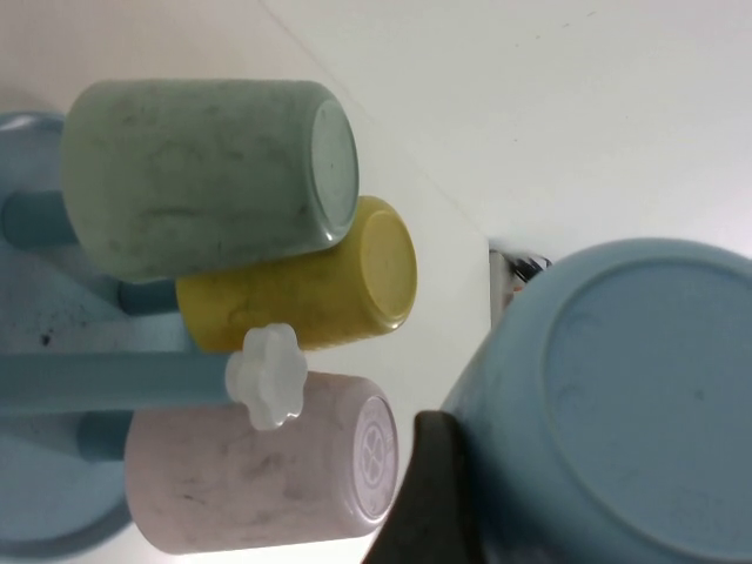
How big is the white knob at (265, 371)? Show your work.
Physical size ≈ 3.0 cm
Edge pixels: (249, 331), (285, 419)
Size in pixels = √((285 − 249)² + (419 − 331)²) = 95 px
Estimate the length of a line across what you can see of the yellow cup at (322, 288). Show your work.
Physical size ≈ 10.1 cm
Edge pixels: (199, 344), (413, 247)
Size in pixels = √((413 − 199)² + (344 − 247)²) = 235 px
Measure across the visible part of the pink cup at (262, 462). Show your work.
Physical size ≈ 10.5 cm
Edge pixels: (126, 478), (397, 448)
Size in pixels = √((397 − 126)² + (478 − 448)²) = 273 px
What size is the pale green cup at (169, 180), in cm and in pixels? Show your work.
Physical size ≈ 10.0 cm
Edge pixels: (63, 184), (357, 174)
Size in pixels = √((357 − 63)² + (184 − 174)²) = 294 px
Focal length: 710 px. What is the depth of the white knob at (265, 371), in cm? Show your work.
Depth = focal length × physical size ÷ size in pixels = 710 × 3.0 ÷ 95 = 22.4 cm
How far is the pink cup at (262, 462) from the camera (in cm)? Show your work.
Depth = focal length × physical size ÷ size in pixels = 710 × 10.5 ÷ 273 = 27.3 cm
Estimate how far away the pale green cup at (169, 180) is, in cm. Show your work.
Depth = focal length × physical size ÷ size in pixels = 710 × 10.0 ÷ 294 = 24.1 cm
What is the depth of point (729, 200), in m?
0.84
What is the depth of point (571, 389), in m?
0.10
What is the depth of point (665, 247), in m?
0.11
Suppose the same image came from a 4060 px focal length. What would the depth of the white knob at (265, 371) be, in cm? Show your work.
Depth = focal length × physical size ÷ size in pixels = 4060 × 3.0 ÷ 95 = 128.2 cm
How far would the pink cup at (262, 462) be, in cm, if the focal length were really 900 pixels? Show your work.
Depth = focal length × physical size ÷ size in pixels = 900 × 10.5 ÷ 273 = 34.6 cm
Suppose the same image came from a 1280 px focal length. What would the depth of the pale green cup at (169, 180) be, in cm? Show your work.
Depth = focal length × physical size ÷ size in pixels = 1280 × 10.0 ÷ 294 = 43.5 cm
